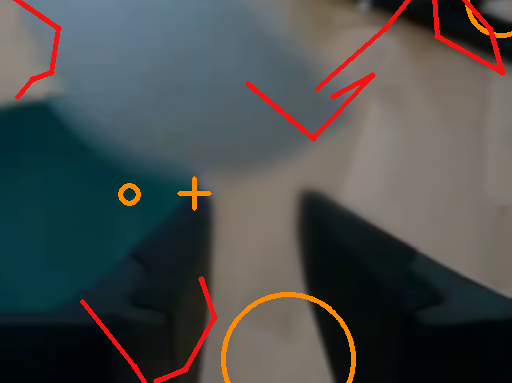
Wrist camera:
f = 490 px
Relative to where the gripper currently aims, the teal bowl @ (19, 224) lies 11.8 cm left and 8.3 cm down.
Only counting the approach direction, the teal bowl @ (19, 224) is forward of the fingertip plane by 13.5 cm.
